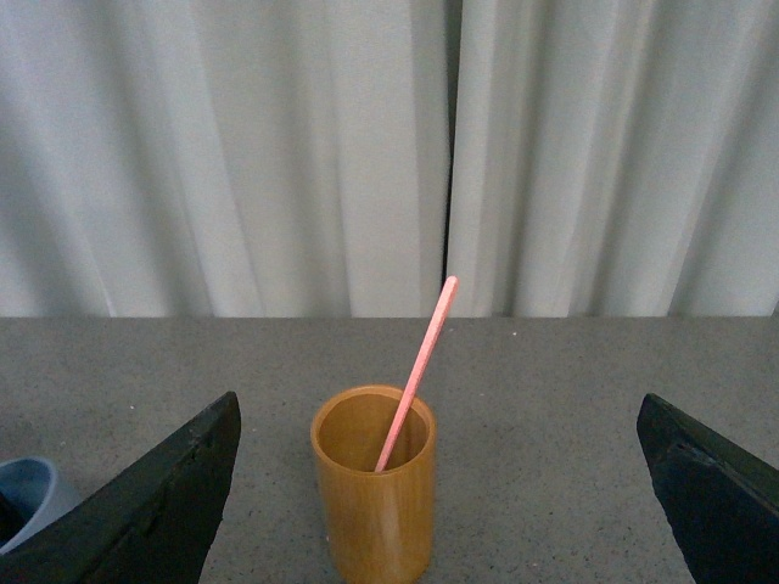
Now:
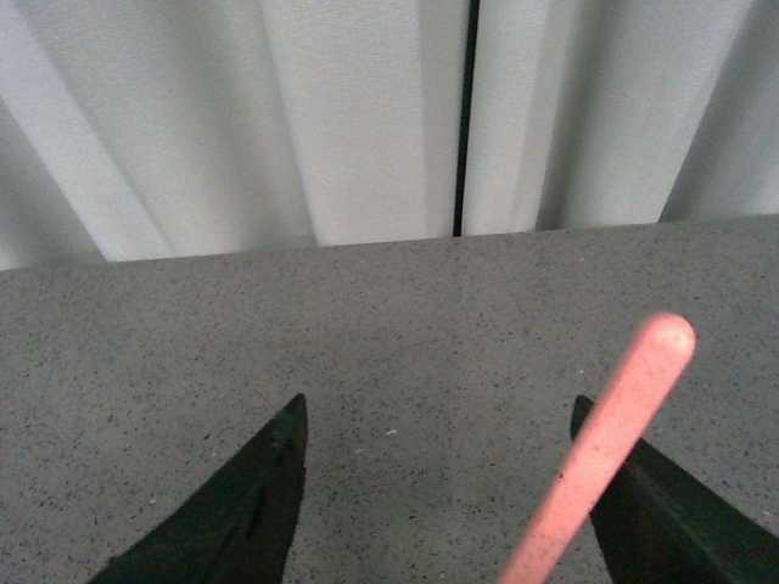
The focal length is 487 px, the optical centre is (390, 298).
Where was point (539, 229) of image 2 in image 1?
[492, 315]
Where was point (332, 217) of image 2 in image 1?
[364, 298]
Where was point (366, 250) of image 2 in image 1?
[383, 319]
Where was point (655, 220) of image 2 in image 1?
[565, 315]
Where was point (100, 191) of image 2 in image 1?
[232, 271]
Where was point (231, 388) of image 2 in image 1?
[299, 381]
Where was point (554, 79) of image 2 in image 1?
[493, 230]
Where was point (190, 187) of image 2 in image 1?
[283, 273]
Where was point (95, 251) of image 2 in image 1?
[213, 309]
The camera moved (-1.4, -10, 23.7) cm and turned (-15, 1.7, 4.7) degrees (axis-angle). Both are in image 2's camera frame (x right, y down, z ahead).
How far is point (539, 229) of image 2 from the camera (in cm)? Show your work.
Same point in image 1: (492, 315)
Lens distortion: small
With the camera's turn undone = (492, 315) rotated by (15, -1.7, -4.7) degrees = (475, 178)
Shift in x = 475 − 539 = -64 px
Pixels from centre = 475 − 390 = 85 px
Depth = (focal length × move right − pixels from centre × move ahead) ÷ shift = (487 × (-1.4) − 85 × 23.7) ÷ (-64) = (-681.8 − 2014.5) ÷ (-64) = -2696.3 ÷ (-64) = 42.1 cm
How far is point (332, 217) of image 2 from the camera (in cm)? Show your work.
Same point in image 1: (364, 298)
Lens distortion: small
With the camera's turn undone = (364, 298) rotated by (15, -1.7, -4.7) degrees = (343, 170)
Shift in y = 170 − 217 = -47 px
Pixels from centre = 170 − 298 = -128 px
Depth = (focal length × move down − pixels from centre × move ahead) ÷ shift = (487 × (-10) − (-128) × 23.7) ÷ (-47) = (-4870 − (-3033.6)) ÷ (-47) = -1836.4 ÷ (-47) = 39.1 cm
